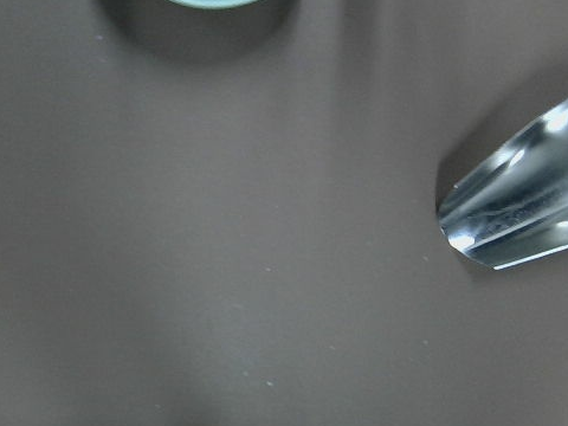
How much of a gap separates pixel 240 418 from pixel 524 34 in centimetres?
33.8

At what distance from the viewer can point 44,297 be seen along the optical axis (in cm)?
35.6

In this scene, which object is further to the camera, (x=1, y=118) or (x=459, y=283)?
(x=459, y=283)

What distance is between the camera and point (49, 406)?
0.363 metres

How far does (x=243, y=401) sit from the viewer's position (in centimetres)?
38.7

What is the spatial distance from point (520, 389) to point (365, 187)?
20.0cm

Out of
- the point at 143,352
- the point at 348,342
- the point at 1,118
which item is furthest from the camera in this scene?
the point at 348,342

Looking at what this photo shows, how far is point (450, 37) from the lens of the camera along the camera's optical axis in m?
0.386

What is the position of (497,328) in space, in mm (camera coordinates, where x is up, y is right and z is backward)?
(-86, 160, -415)

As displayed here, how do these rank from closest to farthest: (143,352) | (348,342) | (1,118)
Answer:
(1,118), (143,352), (348,342)

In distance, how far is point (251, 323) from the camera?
382 millimetres

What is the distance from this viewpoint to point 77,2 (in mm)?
342

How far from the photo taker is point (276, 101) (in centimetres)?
37.0

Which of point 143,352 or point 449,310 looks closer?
point 143,352

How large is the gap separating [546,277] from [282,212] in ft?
0.680

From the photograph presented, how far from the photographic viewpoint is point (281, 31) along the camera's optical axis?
0.366 meters

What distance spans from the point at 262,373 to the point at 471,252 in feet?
0.568

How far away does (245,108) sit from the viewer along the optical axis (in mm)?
367

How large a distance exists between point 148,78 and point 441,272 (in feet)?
0.808

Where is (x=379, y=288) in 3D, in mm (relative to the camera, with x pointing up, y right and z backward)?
(-54, 68, -396)

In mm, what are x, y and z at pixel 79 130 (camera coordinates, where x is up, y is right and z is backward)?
(53, -132, -350)

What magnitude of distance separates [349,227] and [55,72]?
221 mm
